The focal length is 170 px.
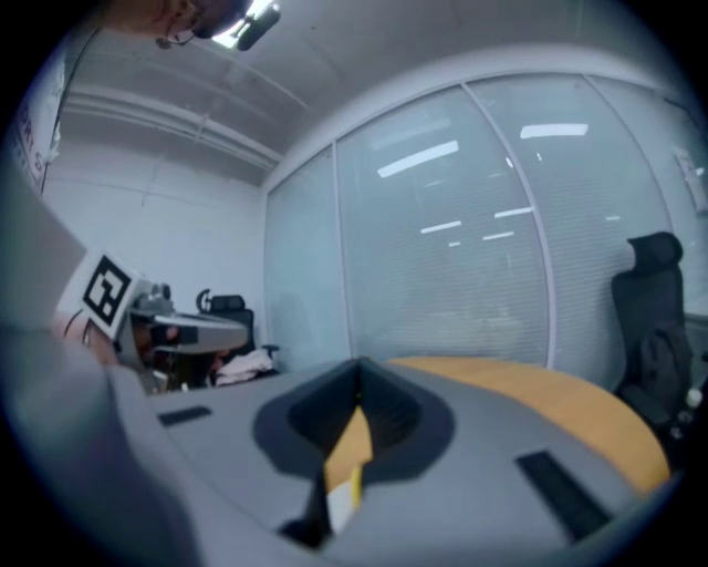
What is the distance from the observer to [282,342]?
1489 mm

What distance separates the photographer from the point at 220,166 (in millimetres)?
1514

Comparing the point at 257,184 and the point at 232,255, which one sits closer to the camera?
the point at 232,255

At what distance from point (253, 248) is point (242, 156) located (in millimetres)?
1119

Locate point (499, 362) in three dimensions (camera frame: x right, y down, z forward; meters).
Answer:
(0.584, 0.342, 0.516)

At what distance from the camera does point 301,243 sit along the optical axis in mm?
1341

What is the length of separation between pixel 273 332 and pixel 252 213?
1.489m

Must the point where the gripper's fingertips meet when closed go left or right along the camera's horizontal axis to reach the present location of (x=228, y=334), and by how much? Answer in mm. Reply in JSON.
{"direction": "left", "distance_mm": 123}

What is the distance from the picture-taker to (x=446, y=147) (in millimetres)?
709

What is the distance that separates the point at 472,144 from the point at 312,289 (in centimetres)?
138.4

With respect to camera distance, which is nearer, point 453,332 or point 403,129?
point 453,332

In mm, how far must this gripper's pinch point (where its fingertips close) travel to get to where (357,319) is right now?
919

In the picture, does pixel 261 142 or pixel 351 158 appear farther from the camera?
pixel 261 142

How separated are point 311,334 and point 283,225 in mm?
1068

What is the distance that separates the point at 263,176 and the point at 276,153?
446 millimetres

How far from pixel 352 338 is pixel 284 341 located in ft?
2.713

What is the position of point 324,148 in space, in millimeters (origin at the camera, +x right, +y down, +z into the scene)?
(-287, -1157, 1241)

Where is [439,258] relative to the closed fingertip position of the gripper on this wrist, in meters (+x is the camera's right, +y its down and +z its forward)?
(0.405, -0.153, 0.645)

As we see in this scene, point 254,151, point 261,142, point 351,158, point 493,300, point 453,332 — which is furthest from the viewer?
point 261,142

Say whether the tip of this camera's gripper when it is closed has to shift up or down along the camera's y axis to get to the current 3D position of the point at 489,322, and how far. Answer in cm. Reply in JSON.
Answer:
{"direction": "down", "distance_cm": 13.9}

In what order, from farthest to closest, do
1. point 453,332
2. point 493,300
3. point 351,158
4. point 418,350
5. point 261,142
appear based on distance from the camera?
point 261,142, point 351,158, point 418,350, point 453,332, point 493,300

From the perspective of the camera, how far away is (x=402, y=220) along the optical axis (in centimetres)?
86.5

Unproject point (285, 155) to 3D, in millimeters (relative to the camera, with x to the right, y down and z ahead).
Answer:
(-845, -1471, 1621)

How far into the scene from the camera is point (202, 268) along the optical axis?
1.318 m

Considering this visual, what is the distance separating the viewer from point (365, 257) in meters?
0.990

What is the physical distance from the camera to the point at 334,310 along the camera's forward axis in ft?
3.658

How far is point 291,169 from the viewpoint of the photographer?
147.2cm
